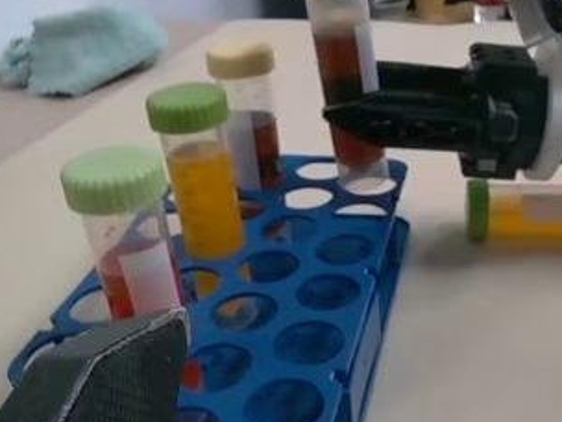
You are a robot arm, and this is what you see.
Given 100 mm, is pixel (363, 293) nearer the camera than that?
Nope.
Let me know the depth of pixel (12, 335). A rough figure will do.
About 384 mm.
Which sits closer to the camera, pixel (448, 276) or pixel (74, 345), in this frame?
Pixel (74, 345).
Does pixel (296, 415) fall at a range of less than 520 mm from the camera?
Yep.
